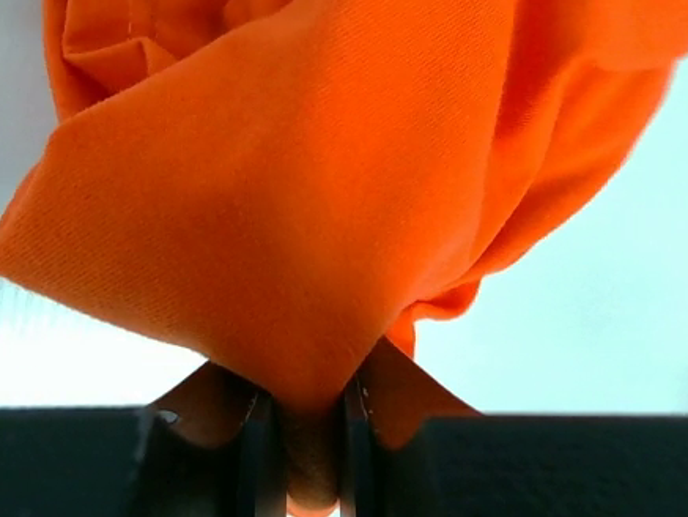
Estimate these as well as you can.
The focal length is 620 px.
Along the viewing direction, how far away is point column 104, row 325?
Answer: around 19.1 cm
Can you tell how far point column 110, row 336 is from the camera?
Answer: around 19.3 cm
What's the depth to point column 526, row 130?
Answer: around 14.9 cm
